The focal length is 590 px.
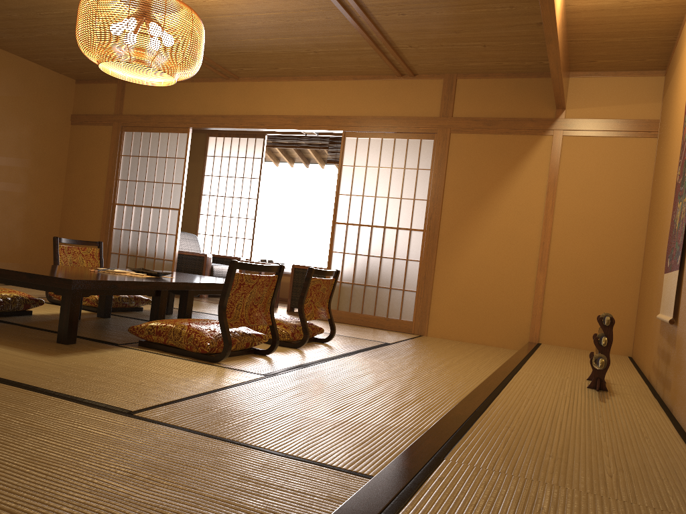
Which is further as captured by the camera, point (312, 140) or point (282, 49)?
point (312, 140)

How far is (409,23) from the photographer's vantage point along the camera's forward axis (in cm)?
460

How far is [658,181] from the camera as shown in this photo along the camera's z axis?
452cm

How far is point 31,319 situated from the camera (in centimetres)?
386

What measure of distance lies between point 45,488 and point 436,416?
1.55 metres

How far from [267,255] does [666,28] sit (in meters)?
11.9

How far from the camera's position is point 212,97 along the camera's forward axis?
6656 mm

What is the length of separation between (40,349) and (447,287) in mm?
3631

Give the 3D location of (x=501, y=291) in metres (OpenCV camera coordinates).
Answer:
(1.44, 0.21, 5.39)

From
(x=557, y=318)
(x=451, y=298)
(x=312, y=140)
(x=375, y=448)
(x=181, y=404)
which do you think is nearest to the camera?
(x=375, y=448)

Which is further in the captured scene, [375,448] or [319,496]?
[375,448]

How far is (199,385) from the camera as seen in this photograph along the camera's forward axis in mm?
2544

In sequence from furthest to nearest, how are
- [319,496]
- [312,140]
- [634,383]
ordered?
[312,140] → [634,383] → [319,496]

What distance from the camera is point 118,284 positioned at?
328 centimetres

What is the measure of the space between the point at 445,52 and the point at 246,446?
424 centimetres

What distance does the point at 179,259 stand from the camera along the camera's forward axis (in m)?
7.17

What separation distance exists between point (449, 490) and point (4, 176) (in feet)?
22.5

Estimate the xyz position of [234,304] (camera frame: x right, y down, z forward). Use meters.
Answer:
(-0.58, 0.19, 3.17)

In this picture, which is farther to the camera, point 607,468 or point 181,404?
point 181,404

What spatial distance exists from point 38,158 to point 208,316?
138 inches

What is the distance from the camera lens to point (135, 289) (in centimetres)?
341

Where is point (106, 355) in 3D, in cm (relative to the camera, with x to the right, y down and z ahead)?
(-117, 43, 295)

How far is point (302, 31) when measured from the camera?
16.4 ft
